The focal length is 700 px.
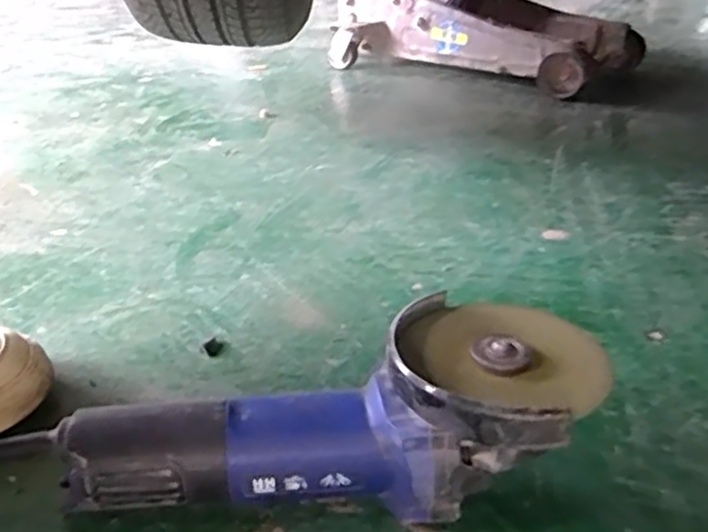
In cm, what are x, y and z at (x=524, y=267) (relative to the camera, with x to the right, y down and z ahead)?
(15.3, 0.0, 67.0)

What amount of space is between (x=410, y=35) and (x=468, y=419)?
1.171 metres

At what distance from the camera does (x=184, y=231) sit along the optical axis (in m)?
0.723

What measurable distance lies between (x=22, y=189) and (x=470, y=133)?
622 mm

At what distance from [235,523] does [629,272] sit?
43.6 cm

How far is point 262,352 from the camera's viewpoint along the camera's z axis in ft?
1.758

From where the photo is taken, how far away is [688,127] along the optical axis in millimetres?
1042

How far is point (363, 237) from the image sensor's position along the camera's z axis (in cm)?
72.5

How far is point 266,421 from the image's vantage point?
373 mm

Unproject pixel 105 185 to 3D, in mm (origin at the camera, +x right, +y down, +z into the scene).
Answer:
(-315, -102, 845)

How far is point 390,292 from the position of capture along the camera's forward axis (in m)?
0.620

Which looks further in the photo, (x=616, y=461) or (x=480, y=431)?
(x=616, y=461)

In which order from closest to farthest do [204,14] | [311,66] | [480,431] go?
1. [480,431]
2. [204,14]
3. [311,66]

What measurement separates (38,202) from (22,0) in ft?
6.247

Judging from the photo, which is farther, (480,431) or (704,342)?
(704,342)

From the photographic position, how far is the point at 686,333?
0.573 m

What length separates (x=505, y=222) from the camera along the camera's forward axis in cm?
75.4

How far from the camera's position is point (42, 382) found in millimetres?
454

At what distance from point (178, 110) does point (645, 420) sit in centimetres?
90.7

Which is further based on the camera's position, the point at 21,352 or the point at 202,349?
the point at 202,349

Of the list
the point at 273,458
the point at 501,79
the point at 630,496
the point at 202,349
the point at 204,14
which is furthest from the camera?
the point at 501,79

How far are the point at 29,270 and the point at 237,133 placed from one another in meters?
0.478

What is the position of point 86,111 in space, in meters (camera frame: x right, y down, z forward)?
(-0.462, -0.268, 1.144)
